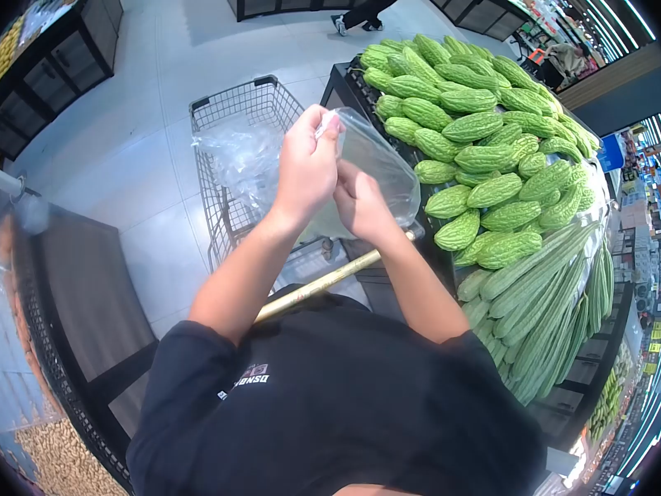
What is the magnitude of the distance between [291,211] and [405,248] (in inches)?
6.07

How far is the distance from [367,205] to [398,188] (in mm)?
64

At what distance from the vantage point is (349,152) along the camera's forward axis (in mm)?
357

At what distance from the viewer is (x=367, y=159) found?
33.4 centimetres

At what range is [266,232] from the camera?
0.263 m

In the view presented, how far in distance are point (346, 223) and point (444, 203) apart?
14.15 inches

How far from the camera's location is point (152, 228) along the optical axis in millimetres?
1172

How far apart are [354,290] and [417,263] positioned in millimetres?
1140

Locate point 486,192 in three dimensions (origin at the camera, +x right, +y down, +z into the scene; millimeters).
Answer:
(396, -140, 546)

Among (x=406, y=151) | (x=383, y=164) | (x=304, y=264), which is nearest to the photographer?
(x=383, y=164)

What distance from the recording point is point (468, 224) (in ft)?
1.915

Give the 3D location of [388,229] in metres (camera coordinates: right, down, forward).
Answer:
(0.073, -0.023, 0.311)

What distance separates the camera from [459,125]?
53.1cm

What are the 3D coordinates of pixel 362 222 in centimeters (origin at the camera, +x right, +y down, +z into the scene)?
(4.0, -3.1, 30.9)

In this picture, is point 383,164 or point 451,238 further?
point 451,238

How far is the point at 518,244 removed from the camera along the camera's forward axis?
537 millimetres

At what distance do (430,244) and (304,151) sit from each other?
0.601 m

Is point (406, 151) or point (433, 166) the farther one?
point (406, 151)

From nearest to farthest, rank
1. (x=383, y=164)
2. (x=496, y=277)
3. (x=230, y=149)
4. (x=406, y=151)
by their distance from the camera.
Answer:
(x=383, y=164), (x=496, y=277), (x=406, y=151), (x=230, y=149)

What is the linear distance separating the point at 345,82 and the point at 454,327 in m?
0.763

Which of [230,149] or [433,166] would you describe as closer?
[433,166]

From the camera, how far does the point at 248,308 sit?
1.008ft

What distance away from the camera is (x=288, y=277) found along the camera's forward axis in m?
1.369
